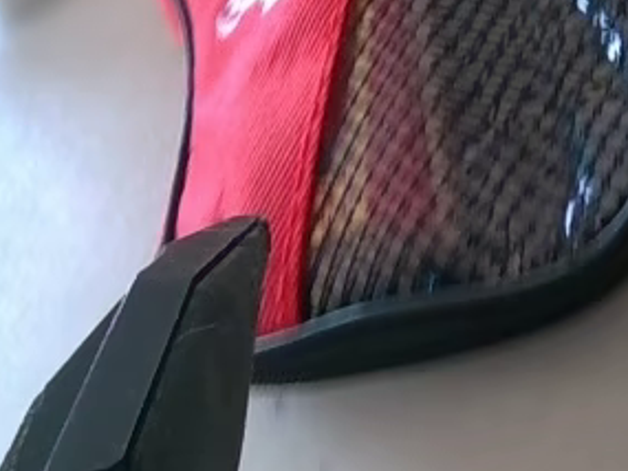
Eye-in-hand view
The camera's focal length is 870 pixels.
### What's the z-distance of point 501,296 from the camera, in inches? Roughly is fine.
approximately 6 in

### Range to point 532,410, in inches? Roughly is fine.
approximately 6 in

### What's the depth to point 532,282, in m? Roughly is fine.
approximately 0.14 m

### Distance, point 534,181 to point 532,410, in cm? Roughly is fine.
approximately 4 cm

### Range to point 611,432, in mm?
approximately 137 mm

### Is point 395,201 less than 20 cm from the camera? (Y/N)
Y

